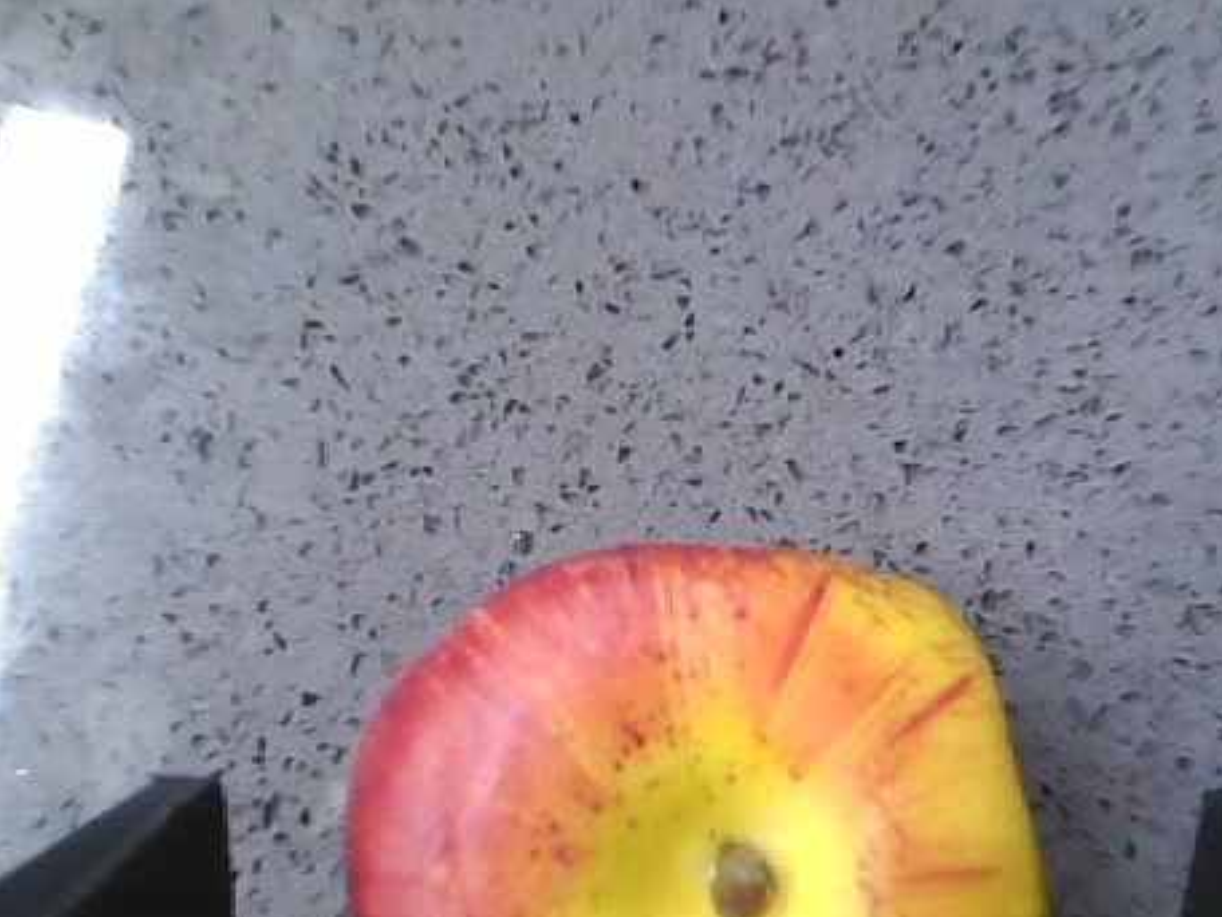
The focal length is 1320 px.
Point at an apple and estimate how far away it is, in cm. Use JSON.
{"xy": [698, 888], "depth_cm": 11.6}
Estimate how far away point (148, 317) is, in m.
0.18
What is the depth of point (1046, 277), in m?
0.19
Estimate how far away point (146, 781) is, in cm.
17.4
